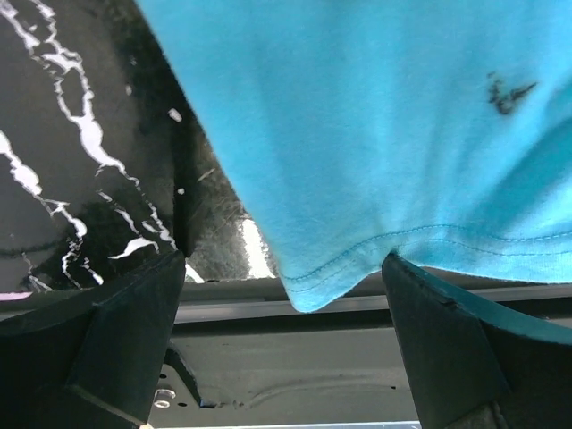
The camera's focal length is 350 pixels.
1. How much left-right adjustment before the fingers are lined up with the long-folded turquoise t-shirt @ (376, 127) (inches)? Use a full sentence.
Relative to the jaws, the side-to-side position of the long-folded turquoise t-shirt @ (376, 127) is 1.2 inches right.
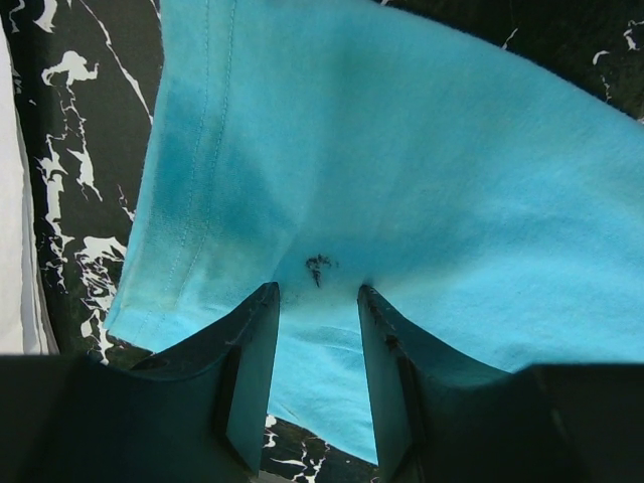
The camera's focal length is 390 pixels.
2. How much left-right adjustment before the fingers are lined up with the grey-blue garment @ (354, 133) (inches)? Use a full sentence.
Relative to the jaws, the side-to-side position of the grey-blue garment @ (354, 133) is 0.5 inches right.
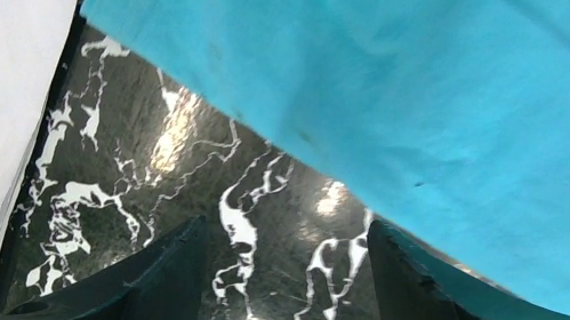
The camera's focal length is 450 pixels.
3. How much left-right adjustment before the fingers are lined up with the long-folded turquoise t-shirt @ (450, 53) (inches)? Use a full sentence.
Relative to the jaws, the side-to-side position of the long-folded turquoise t-shirt @ (450, 53) is 2.6 inches right.
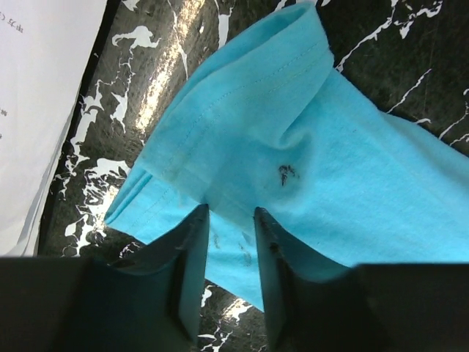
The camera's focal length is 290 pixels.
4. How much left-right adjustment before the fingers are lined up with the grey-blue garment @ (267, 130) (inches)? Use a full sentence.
Relative to the jaws, the side-to-side position of the grey-blue garment @ (267, 130) is 0.7 inches right.
